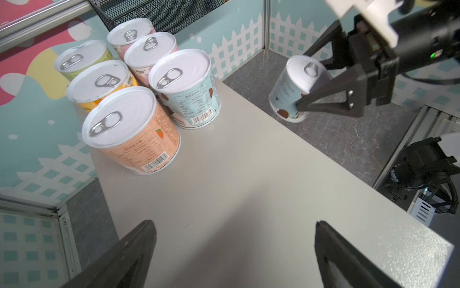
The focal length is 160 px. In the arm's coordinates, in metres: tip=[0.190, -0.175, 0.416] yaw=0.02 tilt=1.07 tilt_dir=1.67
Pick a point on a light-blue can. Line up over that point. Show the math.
Light-blue can: at (181, 77)
Going straight down, the gripper lands at: (242, 240)
Error right in the image ~ -0.057 m
Error up in the image ~ 0.147 m
Image right, in the arm's axes = (cos(yaw), sin(yaw)) = (cos(0.02), sin(0.02)) = (1.000, 0.020)
Image up, in the arm's axes = (-sin(yaw), cos(yaw)) = (-0.020, 1.000)
Move = error right * image right + error up * image up = -0.057 * (1.000, 0.020) + 0.147 * (-0.020, 1.000) = (-0.060, 0.146) m
Goal = tip + move = (0.190, -0.175) + (-0.060, 0.146) = (0.130, -0.029) m
Distance to move = sqrt((-0.060)**2 + 0.146**2) = 0.158 m
Lined up before the move (within 0.02 m)? 0.158 >= 0.02, so no
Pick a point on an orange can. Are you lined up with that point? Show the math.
Orange can: at (107, 76)
Going straight down, the gripper lands at: (242, 240)
Error right in the image ~ -0.160 m
Error up in the image ~ 0.169 m
Image right, in the arm's axes = (cos(yaw), sin(yaw)) = (cos(0.02), sin(0.02)) = (1.000, 0.020)
Image up, in the arm's axes = (-sin(yaw), cos(yaw)) = (-0.020, 1.000)
Move = error right * image right + error up * image up = -0.160 * (1.000, 0.020) + 0.169 * (-0.020, 1.000) = (-0.163, 0.166) m
Goal = tip + move = (0.190, -0.175) + (-0.163, 0.166) = (0.027, -0.009) m
Distance to move = sqrt((-0.163)**2 + 0.166**2) = 0.233 m
Lined up (within 0.02 m)? 0.233 >= 0.02, so no
